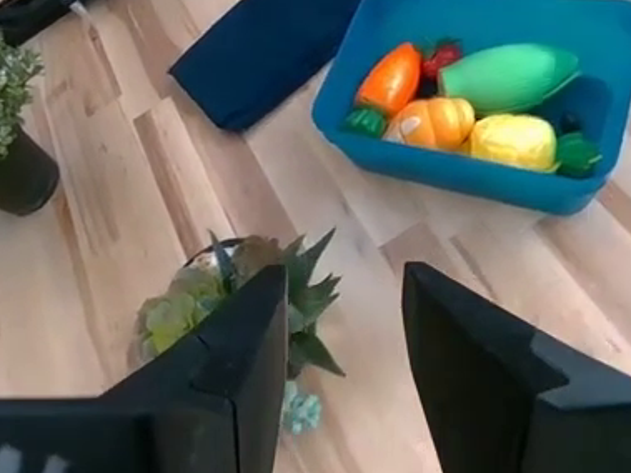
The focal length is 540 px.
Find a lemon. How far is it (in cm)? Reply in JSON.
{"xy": [515, 142], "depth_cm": 32.8}
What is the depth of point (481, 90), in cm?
35.8
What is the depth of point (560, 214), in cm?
34.3
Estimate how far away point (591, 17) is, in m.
0.339
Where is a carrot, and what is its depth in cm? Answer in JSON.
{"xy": [387, 77], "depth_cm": 39.7}
